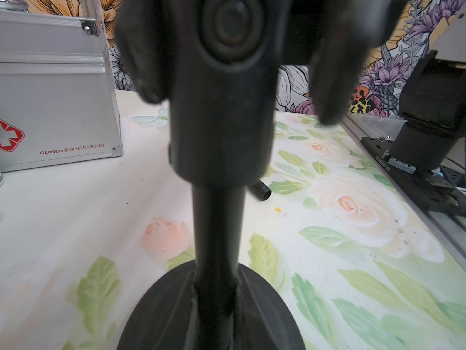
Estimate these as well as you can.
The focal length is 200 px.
What depth does the camera see the black tube seen at (259, 189) at? Reply in plain English.
=> Depth: 25cm.
Follow the gripper's pointing line: does it get within 5cm of the black tube seen at (259, 189)? True or false?
=> False
